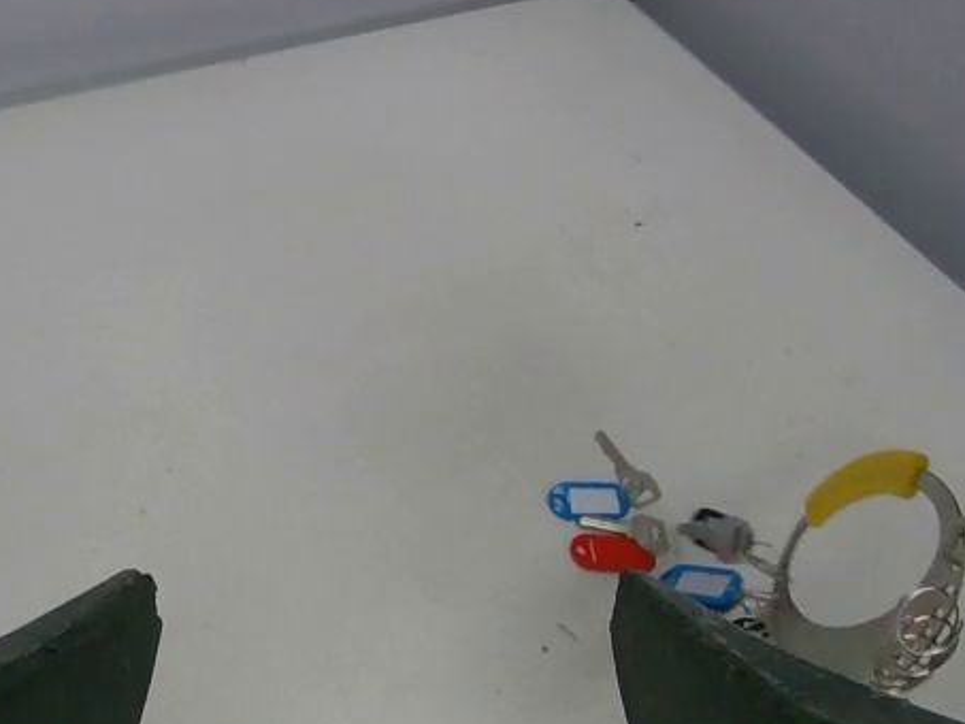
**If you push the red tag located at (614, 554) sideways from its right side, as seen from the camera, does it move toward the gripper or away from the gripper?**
Toward the gripper.

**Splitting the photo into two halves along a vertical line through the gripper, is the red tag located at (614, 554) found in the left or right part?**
Right.

